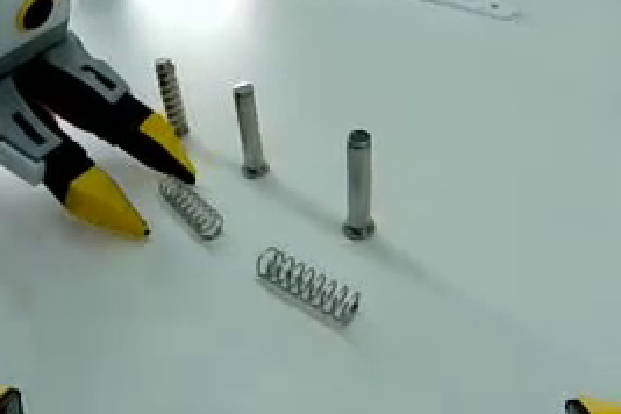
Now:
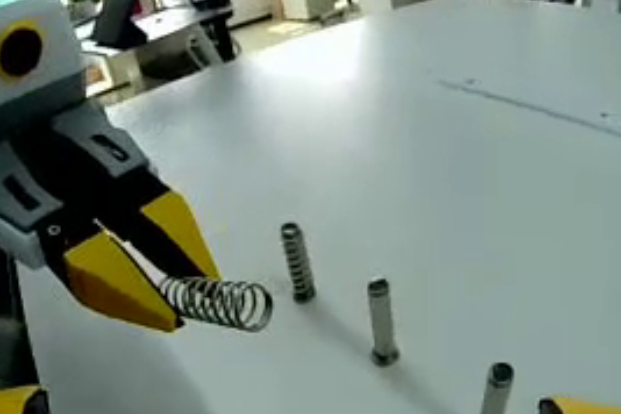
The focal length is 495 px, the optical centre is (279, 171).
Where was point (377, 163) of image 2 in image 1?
[250, 36]
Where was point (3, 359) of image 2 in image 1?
out of view
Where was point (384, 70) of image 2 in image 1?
out of view
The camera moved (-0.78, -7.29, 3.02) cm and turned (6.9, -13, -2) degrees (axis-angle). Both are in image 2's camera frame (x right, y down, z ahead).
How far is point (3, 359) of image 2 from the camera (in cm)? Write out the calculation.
Match in image 1: out of view, so can't triangulate
Estimated depth ~ 31.5 cm
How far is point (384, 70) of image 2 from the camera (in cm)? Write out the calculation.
Match in image 1: out of view, so can't triangulate
Estimated depth ~ 74.6 cm
